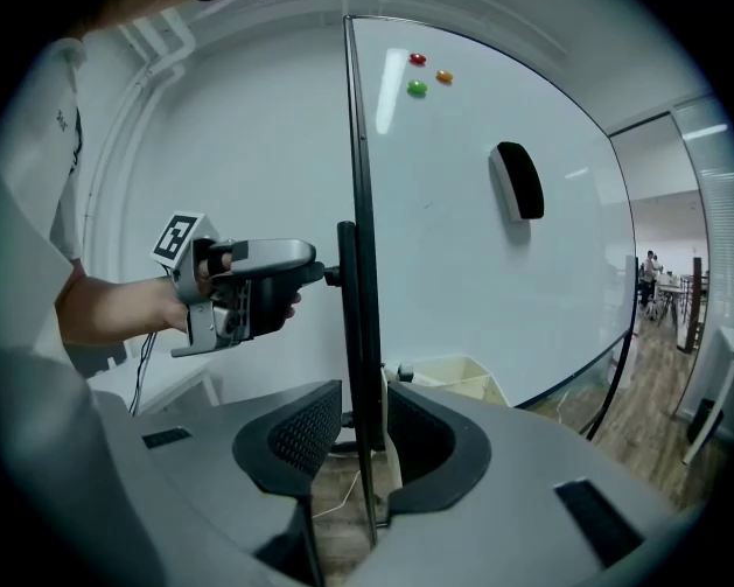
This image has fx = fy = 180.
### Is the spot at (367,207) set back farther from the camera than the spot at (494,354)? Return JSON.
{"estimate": false}

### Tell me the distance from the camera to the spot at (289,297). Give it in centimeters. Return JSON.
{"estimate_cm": 20.6}

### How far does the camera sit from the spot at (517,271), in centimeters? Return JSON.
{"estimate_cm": 19.9}

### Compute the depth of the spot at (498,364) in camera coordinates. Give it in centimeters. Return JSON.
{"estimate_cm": 21.7}

